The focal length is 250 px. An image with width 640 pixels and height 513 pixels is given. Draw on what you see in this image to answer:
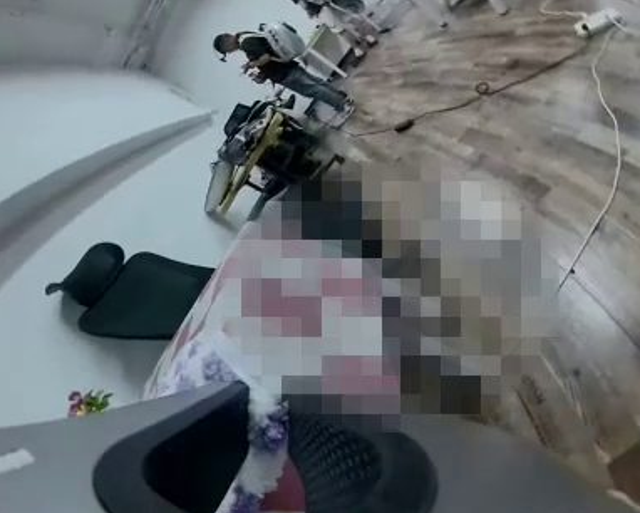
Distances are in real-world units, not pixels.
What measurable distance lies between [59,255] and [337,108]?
2.74 meters

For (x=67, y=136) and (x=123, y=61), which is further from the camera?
(x=123, y=61)

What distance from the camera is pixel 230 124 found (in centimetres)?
208.1

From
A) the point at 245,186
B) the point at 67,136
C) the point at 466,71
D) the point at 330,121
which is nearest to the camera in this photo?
the point at 67,136

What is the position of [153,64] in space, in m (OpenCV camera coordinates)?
(-2.706, -3.383, 3.122)

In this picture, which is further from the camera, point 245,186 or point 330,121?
point 330,121

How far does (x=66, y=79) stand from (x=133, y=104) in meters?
0.72

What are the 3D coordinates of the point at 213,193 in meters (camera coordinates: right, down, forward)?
(-0.630, -0.385, 1.402)

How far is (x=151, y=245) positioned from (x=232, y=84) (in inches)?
150.62

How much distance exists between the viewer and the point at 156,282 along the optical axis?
0.75 meters

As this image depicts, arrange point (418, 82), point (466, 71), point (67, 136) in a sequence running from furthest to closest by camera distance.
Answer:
point (418, 82) → point (466, 71) → point (67, 136)

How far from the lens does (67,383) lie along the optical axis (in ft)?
1.41

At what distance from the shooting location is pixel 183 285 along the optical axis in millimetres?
790

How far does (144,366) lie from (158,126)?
197.2cm

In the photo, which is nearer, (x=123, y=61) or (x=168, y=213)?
(x=168, y=213)

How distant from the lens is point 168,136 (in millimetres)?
2075

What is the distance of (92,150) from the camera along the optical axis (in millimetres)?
932

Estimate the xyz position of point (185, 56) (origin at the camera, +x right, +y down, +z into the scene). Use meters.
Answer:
(-2.089, -3.399, 3.166)

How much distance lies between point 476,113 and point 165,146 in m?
2.30

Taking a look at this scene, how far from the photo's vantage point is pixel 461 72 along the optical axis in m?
1.29

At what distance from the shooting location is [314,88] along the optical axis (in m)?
2.38

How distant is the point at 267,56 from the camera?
2.10 meters

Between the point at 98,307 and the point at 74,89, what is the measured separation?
2.21 m
